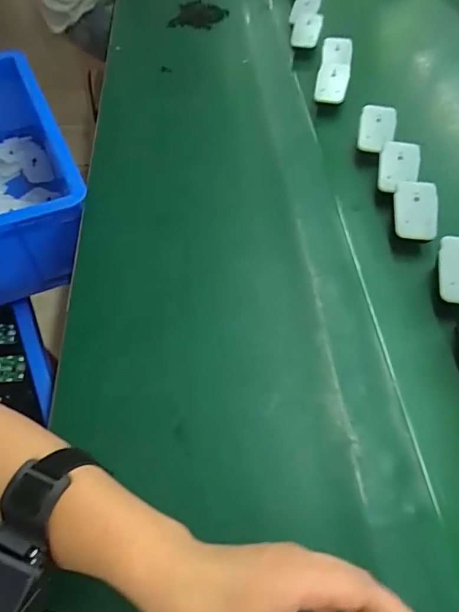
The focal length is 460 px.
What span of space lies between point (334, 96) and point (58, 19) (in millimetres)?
888

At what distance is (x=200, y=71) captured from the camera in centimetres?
74.0

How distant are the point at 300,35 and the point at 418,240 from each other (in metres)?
0.398

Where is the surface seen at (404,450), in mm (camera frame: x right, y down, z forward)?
(137, 113, 360)

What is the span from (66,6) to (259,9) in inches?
23.24

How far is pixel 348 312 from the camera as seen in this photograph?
43.2cm

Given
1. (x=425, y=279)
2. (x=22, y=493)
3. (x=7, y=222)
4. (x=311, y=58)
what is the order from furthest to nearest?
1. (x=311, y=58)
2. (x=7, y=222)
3. (x=425, y=279)
4. (x=22, y=493)

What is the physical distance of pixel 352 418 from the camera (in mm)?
379

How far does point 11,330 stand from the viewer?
0.616m

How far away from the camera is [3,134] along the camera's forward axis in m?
0.745

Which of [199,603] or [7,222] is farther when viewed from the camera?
[7,222]

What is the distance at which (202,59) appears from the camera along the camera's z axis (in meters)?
0.719

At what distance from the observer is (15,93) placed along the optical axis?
696mm

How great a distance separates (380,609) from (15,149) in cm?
77.5

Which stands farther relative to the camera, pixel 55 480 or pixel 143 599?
pixel 55 480

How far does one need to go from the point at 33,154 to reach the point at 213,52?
327mm

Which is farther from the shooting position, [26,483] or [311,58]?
[311,58]

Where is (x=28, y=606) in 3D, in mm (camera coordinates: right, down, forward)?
(-111, 166, 254)

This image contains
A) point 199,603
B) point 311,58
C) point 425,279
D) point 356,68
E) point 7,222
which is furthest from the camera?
point 356,68

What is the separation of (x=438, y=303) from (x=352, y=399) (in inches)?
5.53

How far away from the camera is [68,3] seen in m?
1.062

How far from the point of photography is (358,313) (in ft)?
1.403

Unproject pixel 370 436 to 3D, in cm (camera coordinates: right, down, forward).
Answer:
(11.4, 10.5, 37.0)
